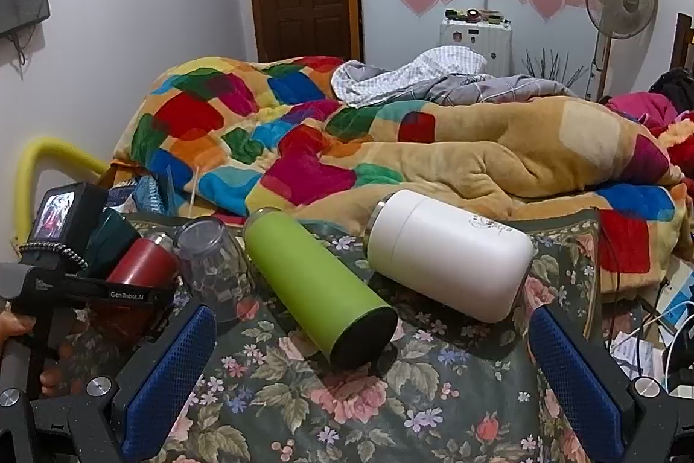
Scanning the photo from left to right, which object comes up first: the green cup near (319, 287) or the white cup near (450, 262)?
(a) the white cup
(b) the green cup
b
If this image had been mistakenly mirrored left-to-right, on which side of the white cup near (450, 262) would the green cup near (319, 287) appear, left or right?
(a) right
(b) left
a
